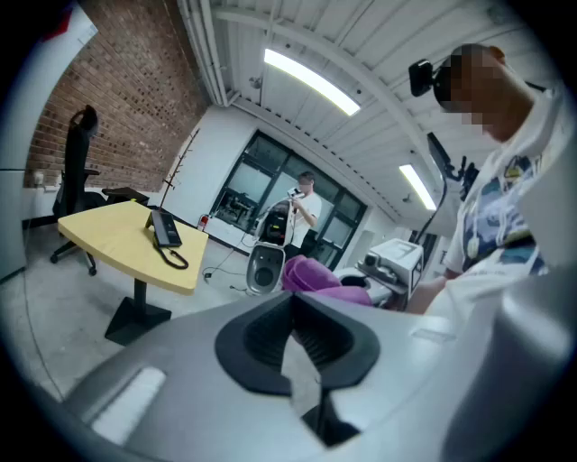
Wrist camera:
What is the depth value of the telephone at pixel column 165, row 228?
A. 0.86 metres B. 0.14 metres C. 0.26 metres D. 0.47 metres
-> D
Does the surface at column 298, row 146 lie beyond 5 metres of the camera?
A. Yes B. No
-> B
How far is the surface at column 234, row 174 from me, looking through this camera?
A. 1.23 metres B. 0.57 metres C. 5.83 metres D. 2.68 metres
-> D
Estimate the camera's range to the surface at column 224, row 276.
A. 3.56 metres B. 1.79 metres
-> B
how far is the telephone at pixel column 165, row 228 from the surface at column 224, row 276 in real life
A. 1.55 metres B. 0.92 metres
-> A
